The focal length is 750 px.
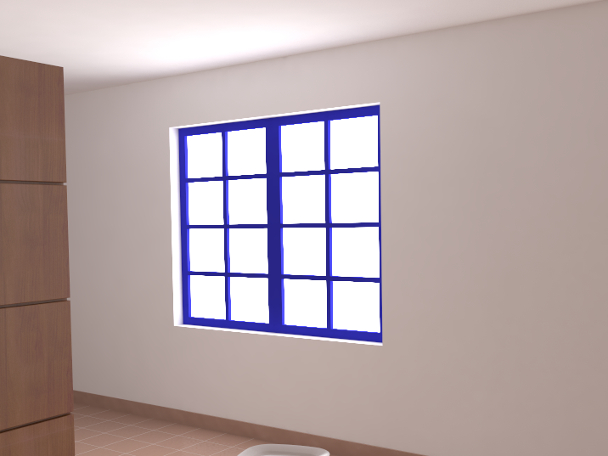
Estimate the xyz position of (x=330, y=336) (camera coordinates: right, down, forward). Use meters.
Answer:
(0.17, 0.69, 4.77)

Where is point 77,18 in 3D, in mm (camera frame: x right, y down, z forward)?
(-1143, -1058, 3815)

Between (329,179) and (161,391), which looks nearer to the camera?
(329,179)

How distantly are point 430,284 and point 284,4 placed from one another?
1722 mm

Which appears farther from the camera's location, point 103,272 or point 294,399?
point 103,272

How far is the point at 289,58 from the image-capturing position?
189 inches

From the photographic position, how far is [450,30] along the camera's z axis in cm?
418

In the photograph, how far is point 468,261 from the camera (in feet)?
13.6

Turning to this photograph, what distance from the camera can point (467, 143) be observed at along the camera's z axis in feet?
13.6

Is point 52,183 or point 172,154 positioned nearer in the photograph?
point 52,183

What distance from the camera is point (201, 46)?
448 cm

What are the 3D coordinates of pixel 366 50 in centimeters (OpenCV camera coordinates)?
(37, -104, 448)

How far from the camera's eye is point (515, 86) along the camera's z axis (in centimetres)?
398

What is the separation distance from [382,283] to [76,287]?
282 cm

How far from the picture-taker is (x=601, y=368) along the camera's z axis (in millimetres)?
3750

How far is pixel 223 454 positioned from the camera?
466 cm

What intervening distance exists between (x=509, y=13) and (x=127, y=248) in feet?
10.6

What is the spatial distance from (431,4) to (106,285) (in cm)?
339

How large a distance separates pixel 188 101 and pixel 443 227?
212cm

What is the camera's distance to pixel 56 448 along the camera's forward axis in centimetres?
254

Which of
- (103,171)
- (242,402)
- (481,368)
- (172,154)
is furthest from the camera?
(103,171)

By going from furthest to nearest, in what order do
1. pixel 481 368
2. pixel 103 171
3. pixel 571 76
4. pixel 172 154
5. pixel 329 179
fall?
1. pixel 103 171
2. pixel 172 154
3. pixel 329 179
4. pixel 481 368
5. pixel 571 76

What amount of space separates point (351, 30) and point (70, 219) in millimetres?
3039
